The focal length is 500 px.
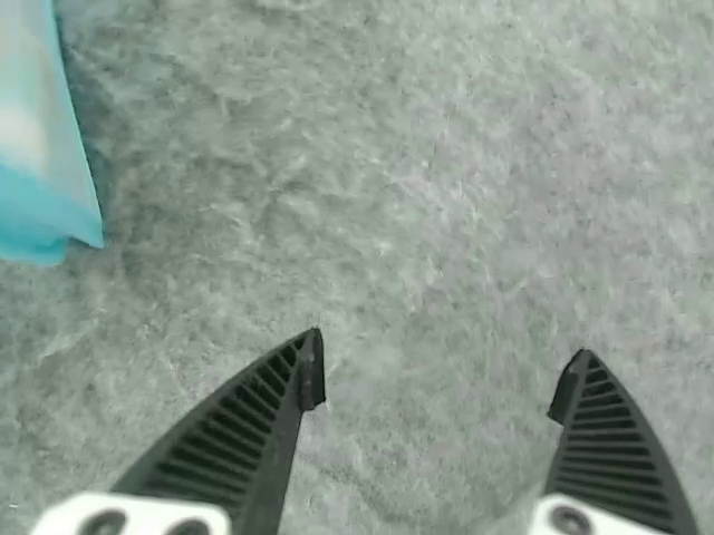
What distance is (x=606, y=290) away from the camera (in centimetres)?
22.4

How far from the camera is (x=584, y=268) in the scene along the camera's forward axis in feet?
0.732

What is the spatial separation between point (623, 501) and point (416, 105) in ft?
0.584

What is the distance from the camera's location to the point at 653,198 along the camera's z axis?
23.2 centimetres

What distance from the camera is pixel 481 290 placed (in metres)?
0.214

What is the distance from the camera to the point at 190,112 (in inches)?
8.02

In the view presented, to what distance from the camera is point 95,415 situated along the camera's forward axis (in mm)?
188

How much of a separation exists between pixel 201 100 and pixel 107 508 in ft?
0.563

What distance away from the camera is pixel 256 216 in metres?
0.203

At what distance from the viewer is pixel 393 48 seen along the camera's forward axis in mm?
220

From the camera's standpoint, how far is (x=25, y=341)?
187 millimetres

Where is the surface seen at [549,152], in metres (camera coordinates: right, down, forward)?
(0.082, -0.052, 0.226)

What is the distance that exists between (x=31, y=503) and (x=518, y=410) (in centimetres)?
18.9

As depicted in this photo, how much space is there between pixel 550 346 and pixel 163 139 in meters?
0.182

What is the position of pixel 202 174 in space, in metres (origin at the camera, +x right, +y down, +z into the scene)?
(-0.066, -0.038, 0.202)

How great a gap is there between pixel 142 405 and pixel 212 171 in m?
0.094

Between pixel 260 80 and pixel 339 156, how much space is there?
0.045 metres

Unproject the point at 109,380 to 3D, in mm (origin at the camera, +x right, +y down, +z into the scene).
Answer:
(-96, 42, 189)
